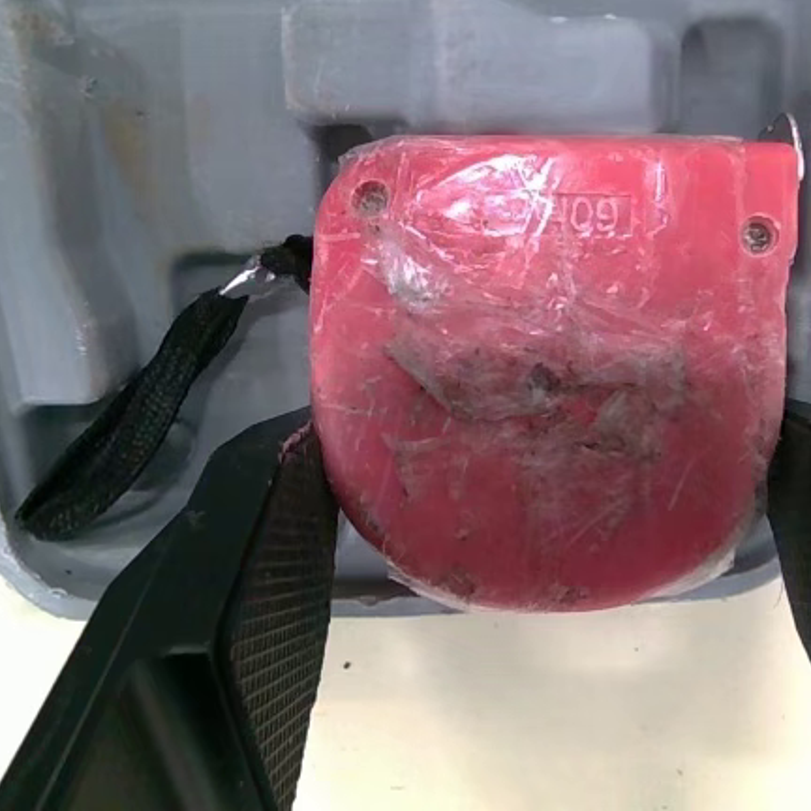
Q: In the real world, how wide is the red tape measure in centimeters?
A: Something like 5.7 cm.
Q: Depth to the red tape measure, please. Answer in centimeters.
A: 8.4 cm, roughly.
